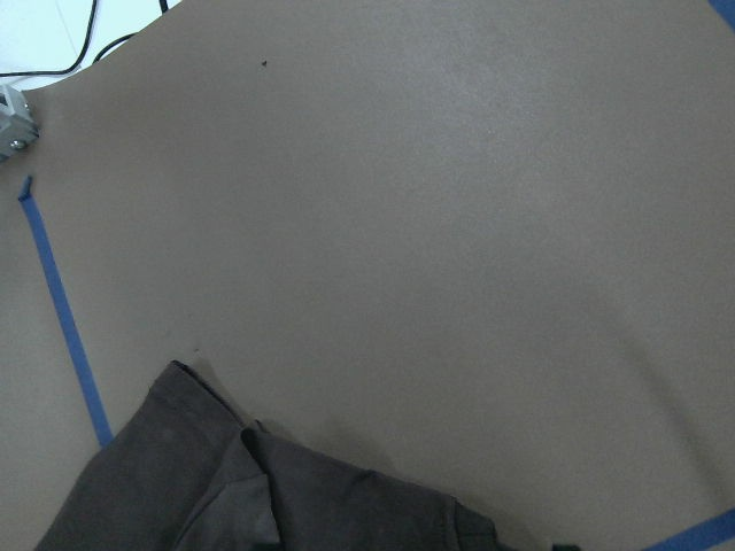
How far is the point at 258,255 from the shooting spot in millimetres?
304

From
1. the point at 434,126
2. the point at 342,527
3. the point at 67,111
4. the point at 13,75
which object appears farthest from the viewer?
the point at 13,75

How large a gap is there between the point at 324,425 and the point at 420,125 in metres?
0.169

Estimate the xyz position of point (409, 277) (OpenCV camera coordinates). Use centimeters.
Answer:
(2.1, 0.2, 27.7)

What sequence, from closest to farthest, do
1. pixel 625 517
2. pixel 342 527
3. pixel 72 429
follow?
pixel 625 517, pixel 342 527, pixel 72 429

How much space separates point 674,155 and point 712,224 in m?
0.037

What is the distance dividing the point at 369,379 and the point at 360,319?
0.103 ft

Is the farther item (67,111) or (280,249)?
(67,111)

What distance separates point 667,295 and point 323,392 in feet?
0.568

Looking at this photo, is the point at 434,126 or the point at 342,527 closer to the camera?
the point at 342,527

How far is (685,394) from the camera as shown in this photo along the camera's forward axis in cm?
23.4

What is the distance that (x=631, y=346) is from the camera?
0.797 feet

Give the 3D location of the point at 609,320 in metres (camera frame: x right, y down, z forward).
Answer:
(0.112, 0.022, 0.247)

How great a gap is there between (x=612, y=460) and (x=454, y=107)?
0.191 meters

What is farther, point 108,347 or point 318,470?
point 108,347

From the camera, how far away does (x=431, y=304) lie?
0.891ft

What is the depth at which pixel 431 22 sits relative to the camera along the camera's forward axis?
30.0 centimetres

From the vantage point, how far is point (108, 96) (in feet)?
1.166

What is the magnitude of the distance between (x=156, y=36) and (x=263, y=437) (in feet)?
0.887

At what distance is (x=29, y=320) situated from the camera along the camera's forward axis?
1.119 feet

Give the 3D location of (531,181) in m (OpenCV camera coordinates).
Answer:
(0.082, -0.047, 0.269)

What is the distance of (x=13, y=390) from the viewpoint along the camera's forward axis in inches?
13.18

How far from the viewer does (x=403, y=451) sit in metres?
0.263
